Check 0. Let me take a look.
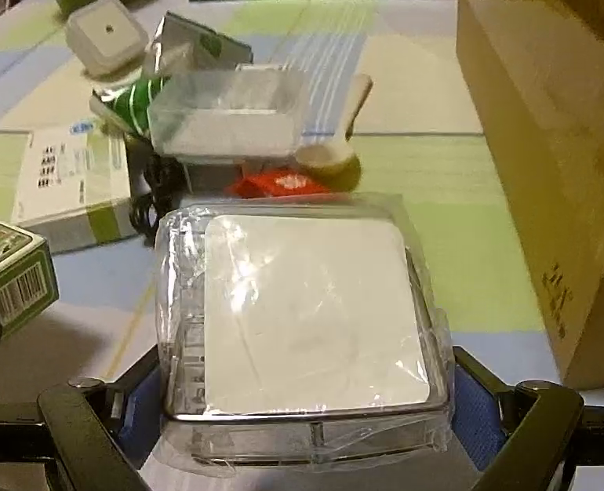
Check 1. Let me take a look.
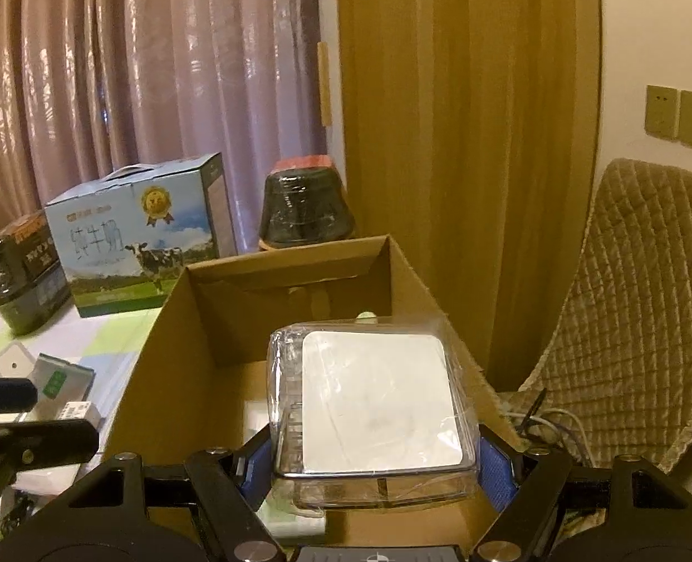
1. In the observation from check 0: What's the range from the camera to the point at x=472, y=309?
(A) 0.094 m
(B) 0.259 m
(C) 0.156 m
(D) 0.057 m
B
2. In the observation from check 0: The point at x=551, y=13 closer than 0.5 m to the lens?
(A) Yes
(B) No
A
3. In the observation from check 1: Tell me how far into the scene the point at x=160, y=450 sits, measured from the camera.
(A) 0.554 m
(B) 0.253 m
B
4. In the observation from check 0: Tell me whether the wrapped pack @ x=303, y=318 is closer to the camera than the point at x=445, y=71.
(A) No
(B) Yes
B
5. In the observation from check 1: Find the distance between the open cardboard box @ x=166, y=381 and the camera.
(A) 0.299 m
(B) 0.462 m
A
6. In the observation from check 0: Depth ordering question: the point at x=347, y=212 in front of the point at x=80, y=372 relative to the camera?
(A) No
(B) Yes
B
